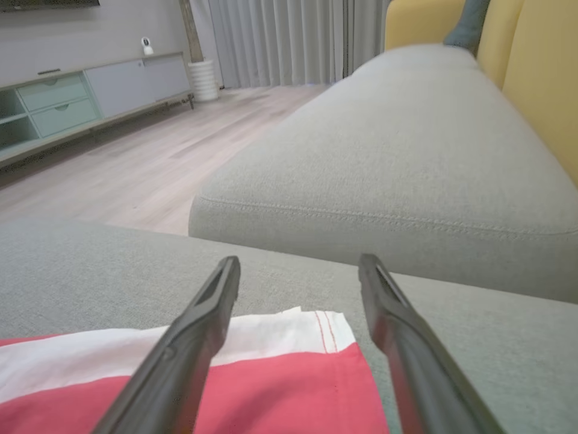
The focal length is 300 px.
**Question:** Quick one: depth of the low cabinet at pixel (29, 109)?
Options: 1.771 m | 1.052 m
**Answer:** 1.771 m

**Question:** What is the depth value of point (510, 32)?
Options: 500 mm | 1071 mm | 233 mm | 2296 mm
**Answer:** 1071 mm

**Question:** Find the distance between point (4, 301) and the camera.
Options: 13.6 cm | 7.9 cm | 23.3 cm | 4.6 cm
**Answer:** 23.3 cm

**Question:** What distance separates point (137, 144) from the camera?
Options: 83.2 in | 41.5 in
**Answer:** 83.2 in

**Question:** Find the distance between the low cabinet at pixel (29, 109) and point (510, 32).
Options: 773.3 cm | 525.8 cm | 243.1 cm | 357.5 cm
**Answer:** 243.1 cm

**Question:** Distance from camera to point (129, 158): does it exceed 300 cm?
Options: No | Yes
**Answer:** No

